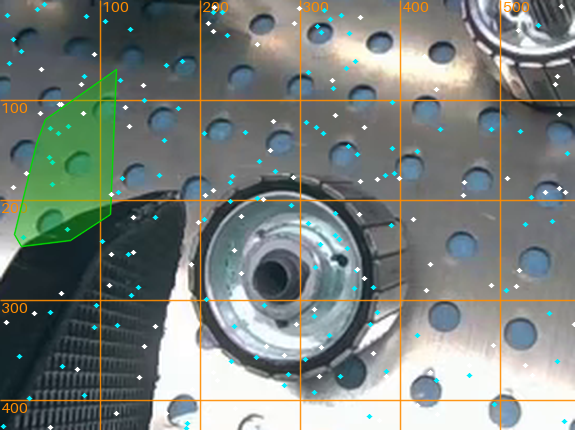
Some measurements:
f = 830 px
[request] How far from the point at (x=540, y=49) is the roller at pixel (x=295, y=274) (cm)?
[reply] 7.0 centimeters
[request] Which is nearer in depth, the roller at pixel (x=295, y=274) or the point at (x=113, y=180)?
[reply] the roller at pixel (x=295, y=274)
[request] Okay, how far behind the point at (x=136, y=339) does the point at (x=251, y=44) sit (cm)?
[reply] 12.1 centimeters
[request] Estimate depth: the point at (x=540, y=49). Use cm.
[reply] 16.8 centimeters
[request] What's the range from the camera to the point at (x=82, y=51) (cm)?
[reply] 22.0 centimeters
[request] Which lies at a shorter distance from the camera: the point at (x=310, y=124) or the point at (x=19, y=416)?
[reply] the point at (x=19, y=416)
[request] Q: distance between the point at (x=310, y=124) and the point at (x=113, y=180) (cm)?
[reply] 4.9 centimeters
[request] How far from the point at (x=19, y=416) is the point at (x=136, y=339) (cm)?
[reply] 2.5 centimeters
